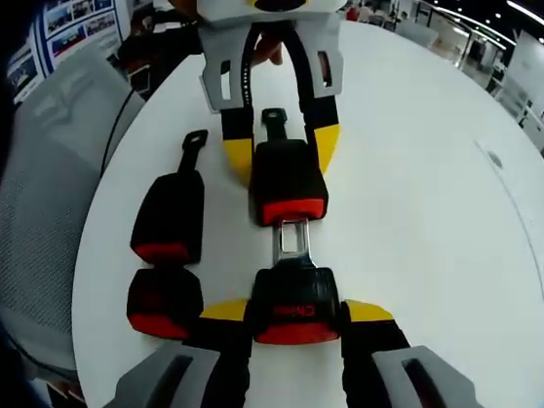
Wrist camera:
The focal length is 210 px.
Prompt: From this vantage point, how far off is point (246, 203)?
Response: About 17.4 cm

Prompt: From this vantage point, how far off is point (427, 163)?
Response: About 18.9 cm

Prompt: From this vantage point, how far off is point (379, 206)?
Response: About 16.4 cm

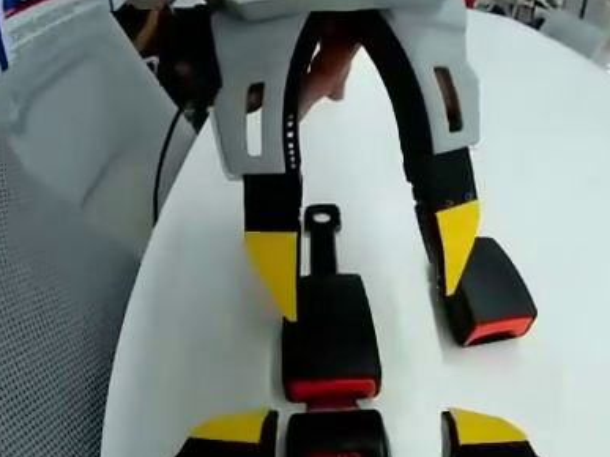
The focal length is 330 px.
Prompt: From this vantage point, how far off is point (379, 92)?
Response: About 43.8 cm

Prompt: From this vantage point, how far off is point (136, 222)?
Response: About 31.6 cm

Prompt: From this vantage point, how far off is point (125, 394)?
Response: About 17.5 cm

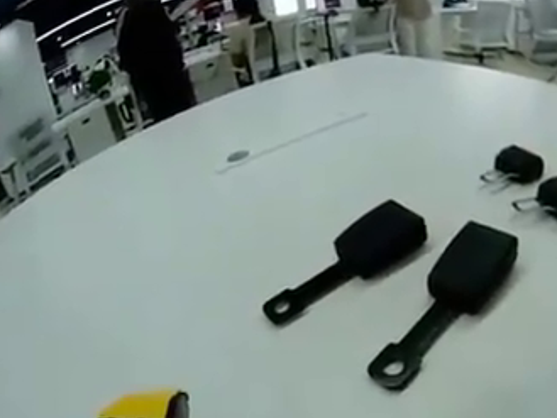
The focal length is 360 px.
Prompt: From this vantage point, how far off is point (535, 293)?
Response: About 22.1 cm

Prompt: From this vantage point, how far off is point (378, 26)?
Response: About 308.1 cm

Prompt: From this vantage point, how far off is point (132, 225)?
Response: About 49.7 cm

